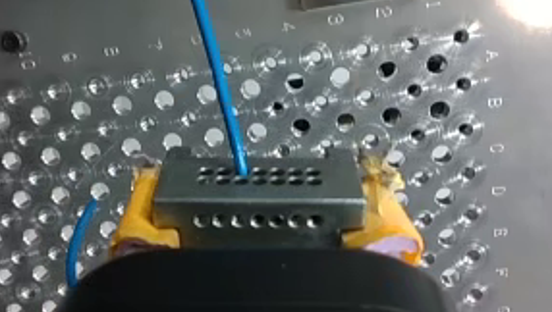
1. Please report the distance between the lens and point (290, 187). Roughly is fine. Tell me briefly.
The camera sees point (290, 187) at a depth of 121 mm.
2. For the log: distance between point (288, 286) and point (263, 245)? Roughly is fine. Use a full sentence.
Taking depth into account, point (288, 286) and point (263, 245) are 39 mm apart.
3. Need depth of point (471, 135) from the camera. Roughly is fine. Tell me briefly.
The z-distance from the camera to point (471, 135) is 258 mm.
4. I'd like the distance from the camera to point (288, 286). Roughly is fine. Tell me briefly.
Point (288, 286) is at a depth of 82 mm.
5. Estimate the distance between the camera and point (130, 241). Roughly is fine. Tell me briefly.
By my estimate, point (130, 241) is 114 mm from the camera.
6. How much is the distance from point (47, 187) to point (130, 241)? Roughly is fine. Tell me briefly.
Between point (47, 187) and point (130, 241), the distance is 188 mm.
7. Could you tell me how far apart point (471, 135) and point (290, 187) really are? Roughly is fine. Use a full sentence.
Taking depth into account, point (471, 135) and point (290, 187) are 161 mm apart.
